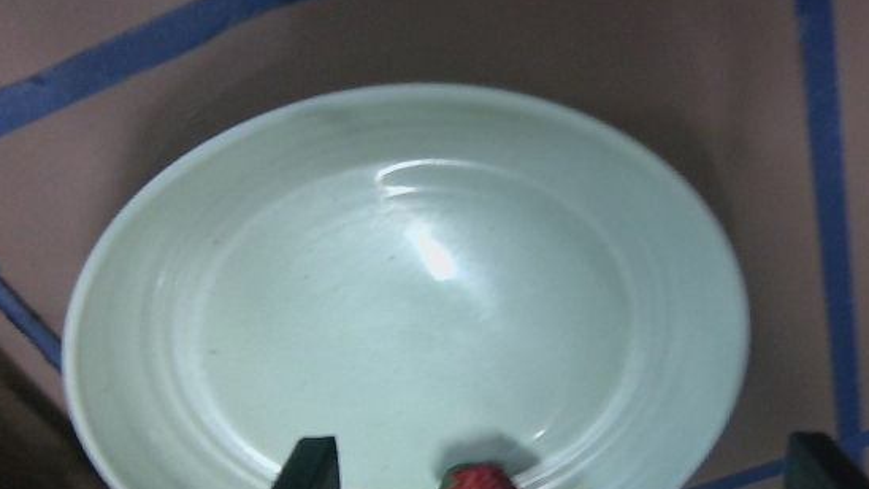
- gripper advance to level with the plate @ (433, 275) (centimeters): 7.0
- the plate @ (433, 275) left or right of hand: left
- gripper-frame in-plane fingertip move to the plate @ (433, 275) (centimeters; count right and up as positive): -3.5, 2.3
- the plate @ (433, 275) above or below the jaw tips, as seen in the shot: above
